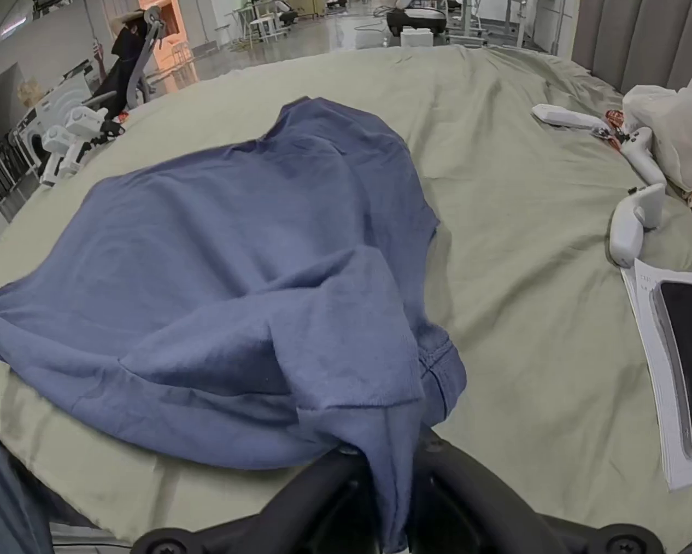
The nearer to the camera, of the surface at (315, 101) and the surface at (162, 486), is the surface at (162, 486).
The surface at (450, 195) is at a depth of 0.305 m.
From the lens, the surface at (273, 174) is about 0.370 m away.
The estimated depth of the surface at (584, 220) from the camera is 0.257 m.
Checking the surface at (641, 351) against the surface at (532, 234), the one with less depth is the surface at (641, 351).
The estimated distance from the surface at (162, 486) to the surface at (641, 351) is 0.392 m.
